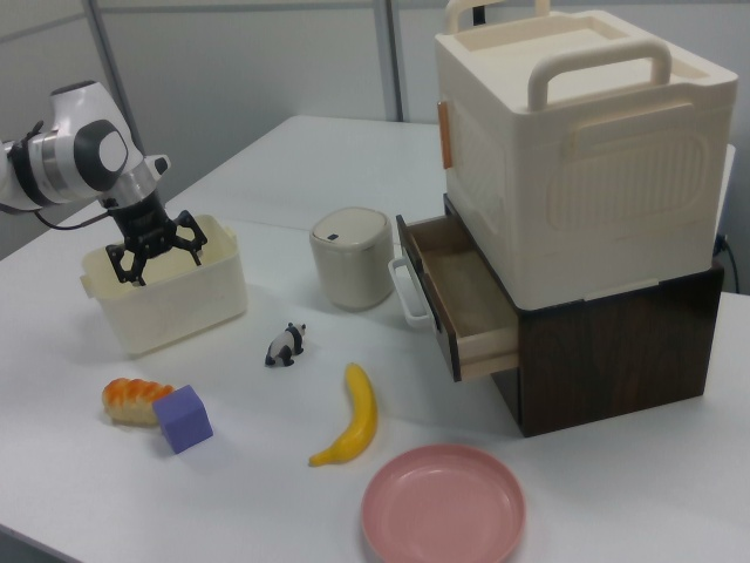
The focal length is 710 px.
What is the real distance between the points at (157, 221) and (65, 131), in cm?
20.9
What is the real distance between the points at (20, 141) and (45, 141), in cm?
4.6
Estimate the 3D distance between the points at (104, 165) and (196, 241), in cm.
25.1
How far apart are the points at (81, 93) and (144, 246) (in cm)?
25.6
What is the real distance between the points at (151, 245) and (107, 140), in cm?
22.3
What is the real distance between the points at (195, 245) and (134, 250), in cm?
9.7
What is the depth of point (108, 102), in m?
1.008
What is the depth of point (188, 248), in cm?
116.7
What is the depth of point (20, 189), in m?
0.944
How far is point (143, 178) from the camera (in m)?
1.066
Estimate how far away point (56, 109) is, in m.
0.967
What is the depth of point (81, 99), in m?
0.971
